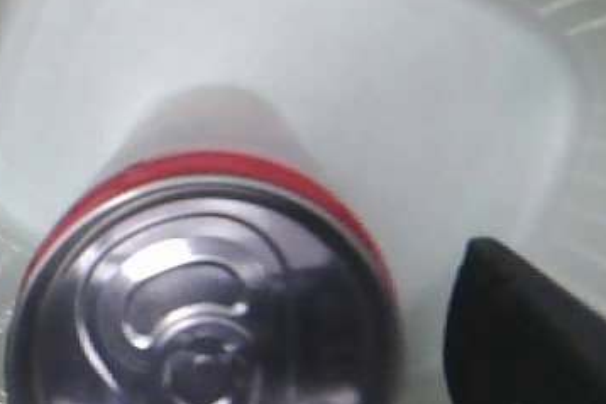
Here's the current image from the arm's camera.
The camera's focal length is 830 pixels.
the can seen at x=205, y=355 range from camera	10.3 cm
